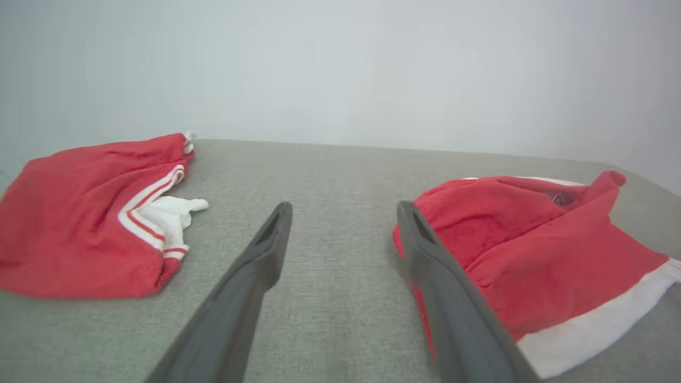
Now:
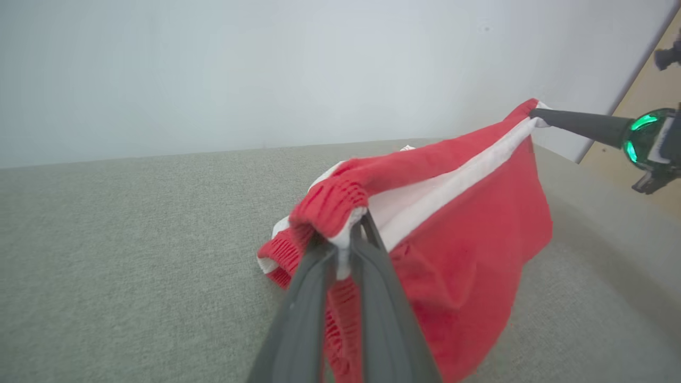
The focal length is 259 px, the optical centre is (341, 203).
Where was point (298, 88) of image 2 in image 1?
[402, 104]
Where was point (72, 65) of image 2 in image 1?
[255, 81]
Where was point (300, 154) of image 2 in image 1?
[402, 150]
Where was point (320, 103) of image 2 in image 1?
[419, 117]
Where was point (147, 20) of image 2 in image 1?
[305, 53]
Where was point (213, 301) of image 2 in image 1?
[349, 215]
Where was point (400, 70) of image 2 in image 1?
[497, 91]
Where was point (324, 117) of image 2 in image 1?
[421, 128]
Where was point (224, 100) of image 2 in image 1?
[345, 110]
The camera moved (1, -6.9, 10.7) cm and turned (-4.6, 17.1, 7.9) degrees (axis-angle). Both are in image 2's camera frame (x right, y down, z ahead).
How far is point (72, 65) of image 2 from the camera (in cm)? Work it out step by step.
Same point in image 1: (255, 81)
Lens distortion: too large to triangulate
Estimated depth ~ 35.1 cm
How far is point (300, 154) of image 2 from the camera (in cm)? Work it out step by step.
Same point in image 1: (402, 150)
Lens distortion: small
With the camera's turn undone = (402, 150) rotated by (4.6, -17.1, -7.9) degrees = (315, 127)
Shift in y = 127 - 154 = -27 px
Pixels from centre = 127 - 203 = -76 px
Depth = (focal length * move down - pixels from centre * move ahead) / shift = (259 * (-6.9) - (-76) * 10.7) / (-27) = (-1787.1 - (-813.2)) / (-27) = -973.9 / (-27) = 36.1 cm
